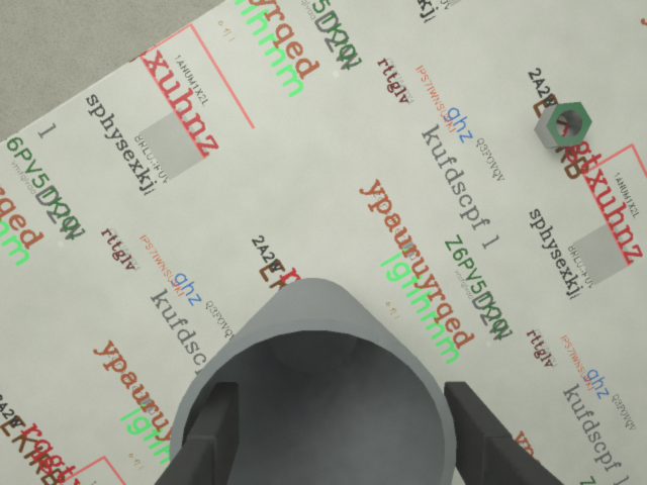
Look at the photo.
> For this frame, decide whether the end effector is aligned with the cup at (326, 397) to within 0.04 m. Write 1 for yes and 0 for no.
1
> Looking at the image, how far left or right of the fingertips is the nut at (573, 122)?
Roughly 11.8 cm right.
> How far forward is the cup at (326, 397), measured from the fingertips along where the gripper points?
That'd be 5.5 cm.
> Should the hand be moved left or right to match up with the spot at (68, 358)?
Left, as far as I can tell.
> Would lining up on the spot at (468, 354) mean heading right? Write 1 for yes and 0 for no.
1
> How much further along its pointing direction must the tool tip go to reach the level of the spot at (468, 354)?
8.0 cm more.
